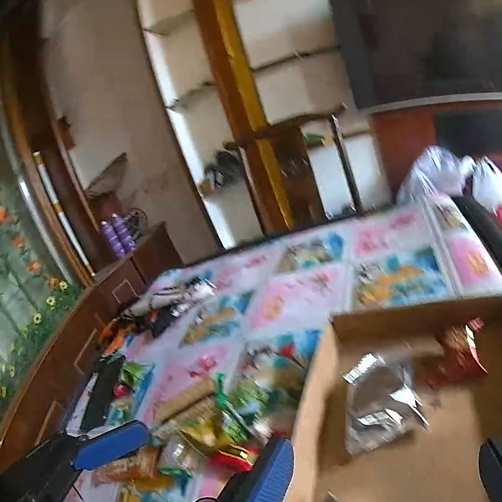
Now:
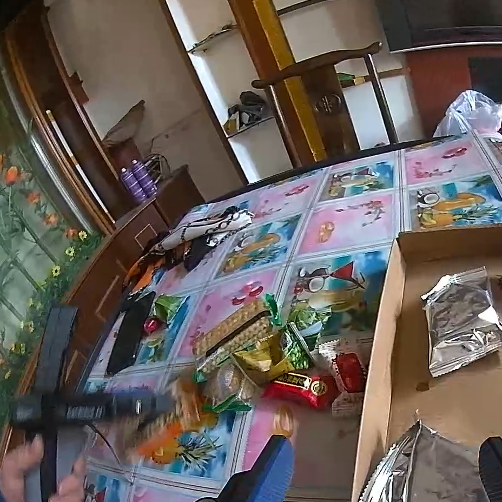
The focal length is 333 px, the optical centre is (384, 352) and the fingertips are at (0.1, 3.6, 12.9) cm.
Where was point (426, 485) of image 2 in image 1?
out of view
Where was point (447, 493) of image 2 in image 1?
out of view
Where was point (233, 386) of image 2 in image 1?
[179, 458]
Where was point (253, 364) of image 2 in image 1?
[198, 438]
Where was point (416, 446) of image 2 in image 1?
out of view
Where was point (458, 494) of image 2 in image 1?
out of view
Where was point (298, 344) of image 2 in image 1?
[237, 421]
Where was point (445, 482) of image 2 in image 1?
out of view
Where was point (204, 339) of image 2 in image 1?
[163, 409]
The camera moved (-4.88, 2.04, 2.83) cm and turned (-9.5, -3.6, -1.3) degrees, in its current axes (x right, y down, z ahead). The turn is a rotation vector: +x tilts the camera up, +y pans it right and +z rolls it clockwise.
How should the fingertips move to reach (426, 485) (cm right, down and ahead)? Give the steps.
Same point in image 1: out of view, so can't triangulate
Depth by eye ≈ 19.0 cm
Right of the camera ≈ 2.6 cm
Down from the camera ≈ 8.1 cm
From the fingertips = (right, down, depth) − fingertips = (2.6, 8.1, 19.0) − (0.1, 3.6, 12.9) = (2.5, 4.5, 6.1) cm
Between the fingers? no
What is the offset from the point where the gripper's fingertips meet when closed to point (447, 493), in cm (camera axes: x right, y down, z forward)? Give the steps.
Same point in image 1: out of view, so can't triangulate
Depth by eye ≈ 18.4 cm
Right of the camera ≈ 3.7 cm
Down from the camera ≈ 8.4 cm
From the fingertips = (right, down, depth) − fingertips = (3.7, 8.4, 18.4) − (0.1, 3.6, 12.9) = (3.6, 4.8, 5.5) cm
Between the fingers? no
